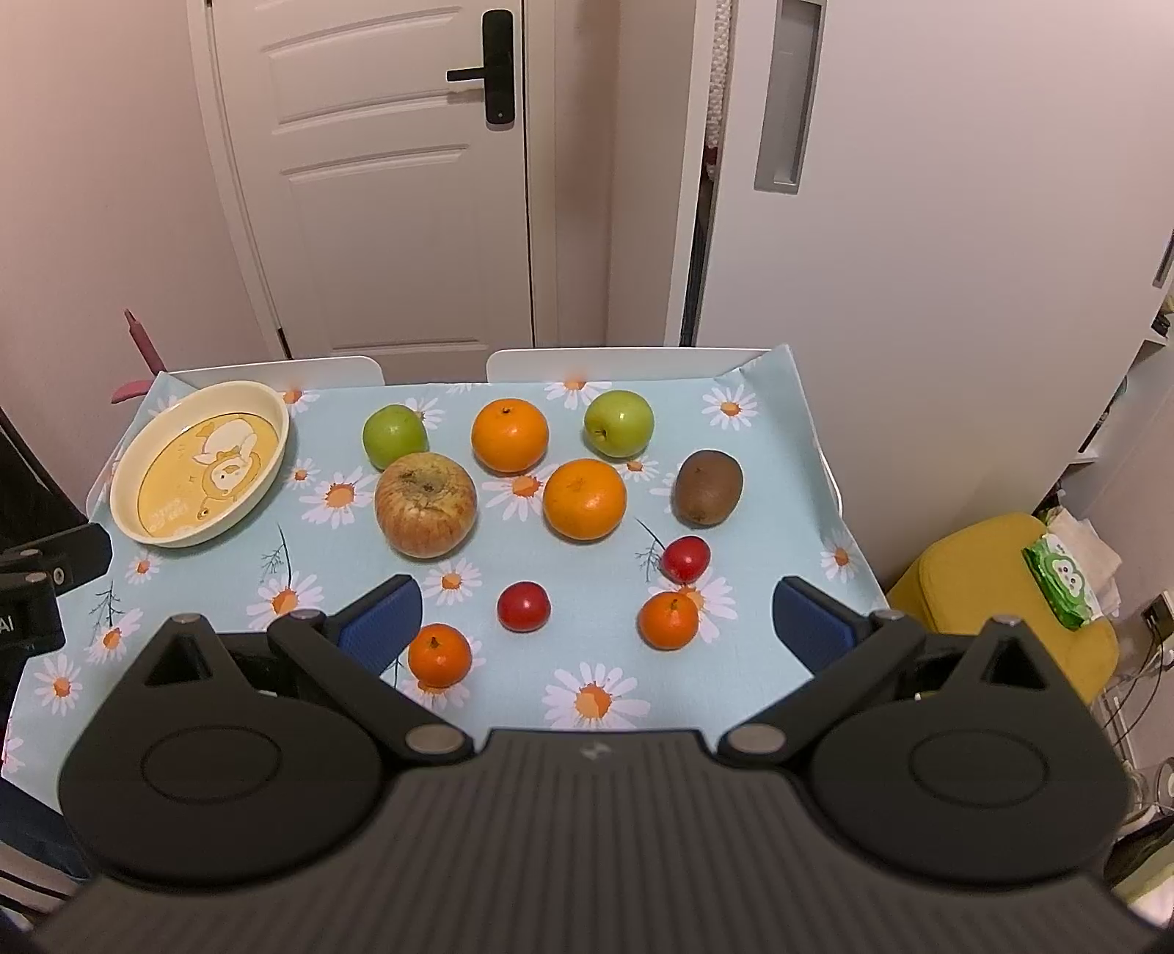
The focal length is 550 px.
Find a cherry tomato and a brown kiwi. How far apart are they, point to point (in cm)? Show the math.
Cherry tomato: at (523, 606), depth ≈ 32.4 cm
Brown kiwi: at (709, 489), depth ≈ 38.5 cm
Difference in the image plane ≈ 14.3 cm
Depth difference = 38.5 − 32.4 = 6.1 cm
Straight-line distance = √(difference in the image plane² + depth difference²) = √(14.3² + 6.1²) = 15.5 cm
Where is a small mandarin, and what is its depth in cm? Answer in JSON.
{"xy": [439, 655], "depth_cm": 29.6}
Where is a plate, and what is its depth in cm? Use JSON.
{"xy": [199, 470], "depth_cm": 41.4}
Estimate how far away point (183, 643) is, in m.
0.068
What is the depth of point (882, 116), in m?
0.391
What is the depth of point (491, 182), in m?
1.167
